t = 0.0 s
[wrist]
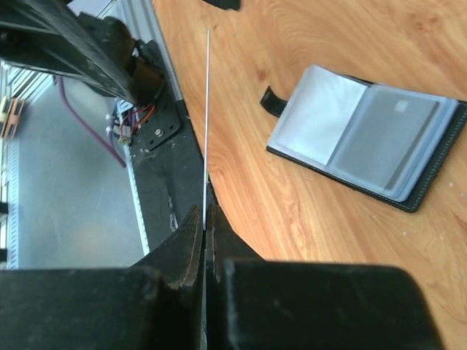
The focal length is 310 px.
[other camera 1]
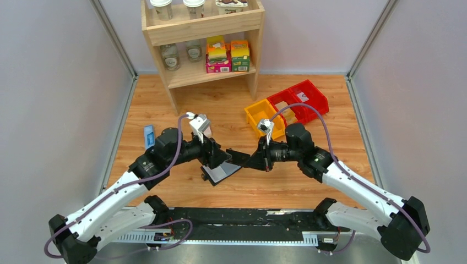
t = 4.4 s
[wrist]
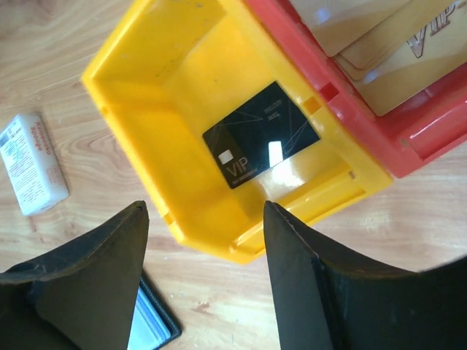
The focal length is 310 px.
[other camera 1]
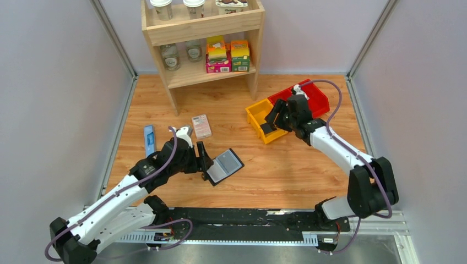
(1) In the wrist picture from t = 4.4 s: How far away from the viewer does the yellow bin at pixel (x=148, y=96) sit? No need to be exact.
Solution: I'd say 249mm.
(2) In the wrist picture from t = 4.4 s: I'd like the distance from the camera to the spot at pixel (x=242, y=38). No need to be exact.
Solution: Roughly 239mm from the viewpoint.
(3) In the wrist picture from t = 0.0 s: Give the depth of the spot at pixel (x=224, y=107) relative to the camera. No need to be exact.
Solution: Estimated at 415mm.
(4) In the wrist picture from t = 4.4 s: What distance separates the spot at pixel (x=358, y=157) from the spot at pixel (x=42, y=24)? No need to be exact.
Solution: ~376mm
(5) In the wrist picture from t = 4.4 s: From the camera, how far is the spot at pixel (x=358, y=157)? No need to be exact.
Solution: Close to 162mm.
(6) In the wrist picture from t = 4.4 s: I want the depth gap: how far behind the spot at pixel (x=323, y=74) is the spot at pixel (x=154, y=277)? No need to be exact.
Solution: About 173mm further away.
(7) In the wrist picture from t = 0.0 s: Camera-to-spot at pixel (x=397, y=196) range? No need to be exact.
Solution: Depth: 277mm.
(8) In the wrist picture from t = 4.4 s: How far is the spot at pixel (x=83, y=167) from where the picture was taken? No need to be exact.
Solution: 345mm from the camera.
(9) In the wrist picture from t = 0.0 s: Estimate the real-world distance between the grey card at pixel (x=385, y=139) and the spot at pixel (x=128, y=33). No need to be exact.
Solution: About 324mm apart.
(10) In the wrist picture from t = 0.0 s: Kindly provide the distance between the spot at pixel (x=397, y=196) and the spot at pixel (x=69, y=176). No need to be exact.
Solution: About 531mm, straight-line.
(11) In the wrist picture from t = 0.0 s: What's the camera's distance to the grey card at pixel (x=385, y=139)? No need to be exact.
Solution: About 293mm.
